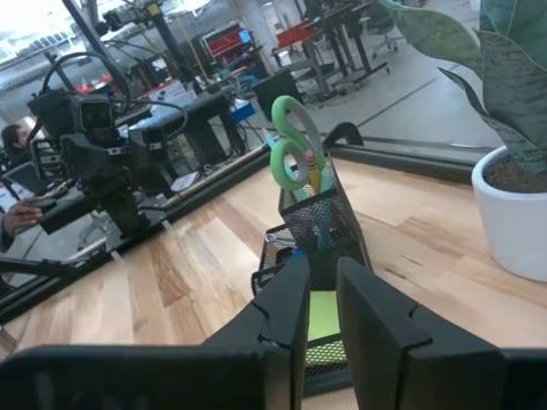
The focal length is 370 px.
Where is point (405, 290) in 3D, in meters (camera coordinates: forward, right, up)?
(0.318, 0.115, -0.075)

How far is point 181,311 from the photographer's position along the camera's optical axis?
0.449 meters

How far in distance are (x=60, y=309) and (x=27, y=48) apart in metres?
3.878

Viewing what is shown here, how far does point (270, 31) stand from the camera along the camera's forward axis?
12.502 feet

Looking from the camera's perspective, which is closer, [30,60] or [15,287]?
[15,287]

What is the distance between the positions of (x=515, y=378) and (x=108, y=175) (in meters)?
0.694

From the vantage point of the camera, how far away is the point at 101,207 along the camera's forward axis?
2.286 ft

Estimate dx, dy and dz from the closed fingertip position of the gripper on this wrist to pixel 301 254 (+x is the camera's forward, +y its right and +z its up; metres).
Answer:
(0.257, 0.013, -0.030)

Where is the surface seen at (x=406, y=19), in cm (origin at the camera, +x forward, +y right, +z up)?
(21.9, 8.0, 11.1)

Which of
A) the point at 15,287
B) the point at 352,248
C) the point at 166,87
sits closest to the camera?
the point at 352,248

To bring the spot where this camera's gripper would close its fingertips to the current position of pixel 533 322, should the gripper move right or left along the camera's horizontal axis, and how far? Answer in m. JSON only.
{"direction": "right", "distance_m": 0.162}

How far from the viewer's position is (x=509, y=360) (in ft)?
0.116

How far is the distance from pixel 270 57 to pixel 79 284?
3690 millimetres

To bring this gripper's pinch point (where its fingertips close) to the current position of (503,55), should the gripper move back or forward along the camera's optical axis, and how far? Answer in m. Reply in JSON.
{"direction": "forward", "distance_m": 0.095}

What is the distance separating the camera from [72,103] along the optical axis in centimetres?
57.4

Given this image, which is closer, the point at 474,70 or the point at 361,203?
the point at 474,70

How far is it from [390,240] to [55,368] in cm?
38.0

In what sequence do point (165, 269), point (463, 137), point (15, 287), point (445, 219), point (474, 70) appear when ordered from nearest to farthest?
point (474, 70) < point (445, 219) < point (165, 269) < point (15, 287) < point (463, 137)

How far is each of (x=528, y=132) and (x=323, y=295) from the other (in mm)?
207

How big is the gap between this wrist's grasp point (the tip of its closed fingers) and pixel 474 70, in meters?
0.191

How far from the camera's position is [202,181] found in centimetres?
82.7

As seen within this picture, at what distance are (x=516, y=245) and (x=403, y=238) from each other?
0.124 m

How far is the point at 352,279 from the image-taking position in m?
0.088

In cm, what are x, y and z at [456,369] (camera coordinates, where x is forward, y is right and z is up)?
(4.5, 2.3, -2.1)

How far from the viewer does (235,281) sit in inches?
17.85

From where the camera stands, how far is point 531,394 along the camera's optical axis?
3.6cm

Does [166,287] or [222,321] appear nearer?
[222,321]
